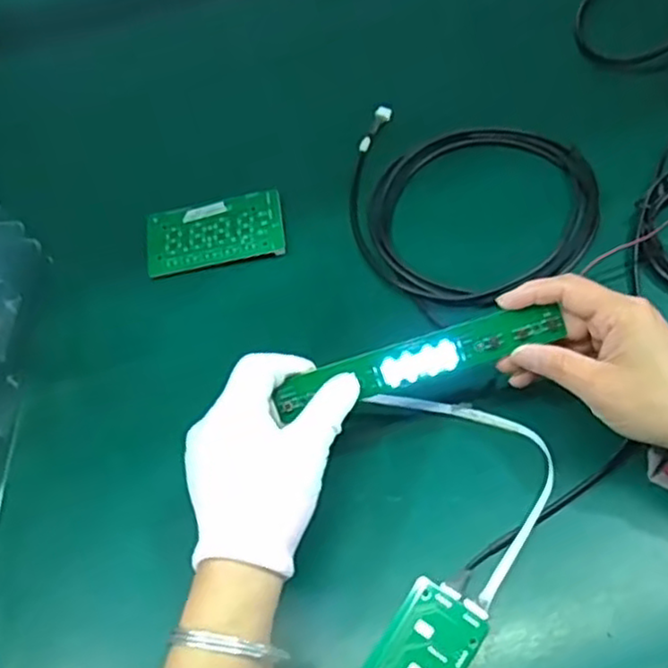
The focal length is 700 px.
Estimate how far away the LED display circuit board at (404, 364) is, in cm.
42.1
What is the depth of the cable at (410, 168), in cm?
53.9
